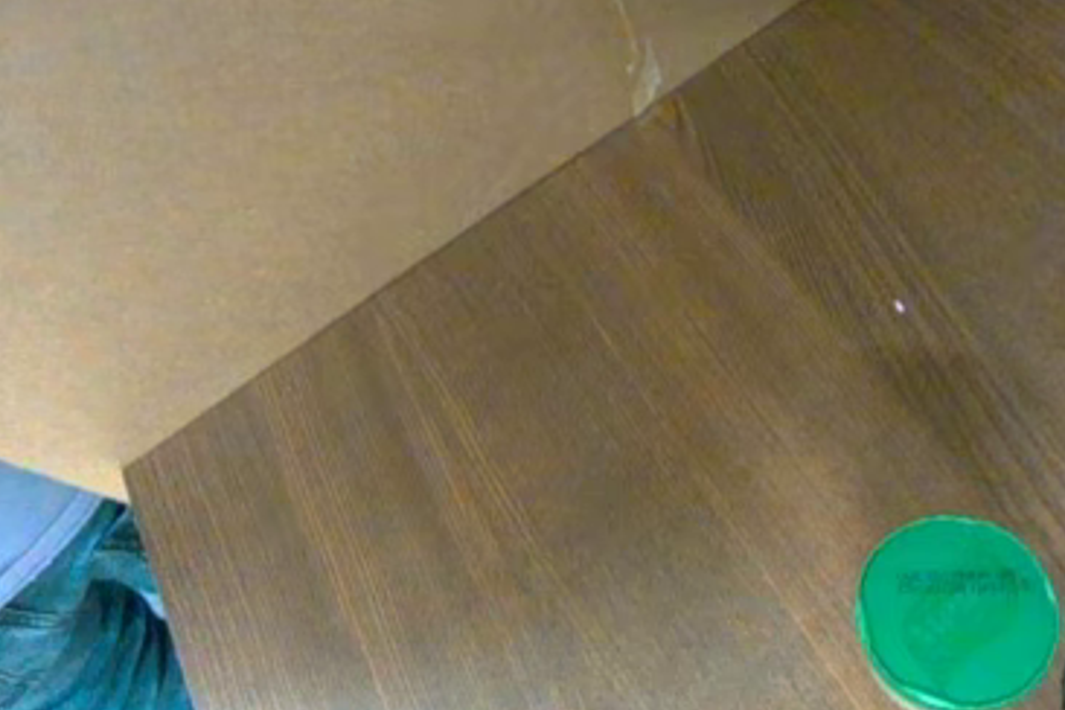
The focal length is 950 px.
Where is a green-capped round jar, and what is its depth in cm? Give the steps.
Position in the image: (952, 606)
Edges: (872, 660), (1044, 574)
Apparent span = sqrt((1044 - 872)**2 + (660 - 574)**2) = 192 px
True span ~ 6.5 cm
Distance = focal length * true span / apparent span = 950 * 6.5 / 192 = 32.2 cm
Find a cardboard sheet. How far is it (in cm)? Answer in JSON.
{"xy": [120, 68], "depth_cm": 37.4}
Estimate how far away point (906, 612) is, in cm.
32.8
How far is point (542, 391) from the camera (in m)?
0.505
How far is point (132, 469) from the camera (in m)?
0.562
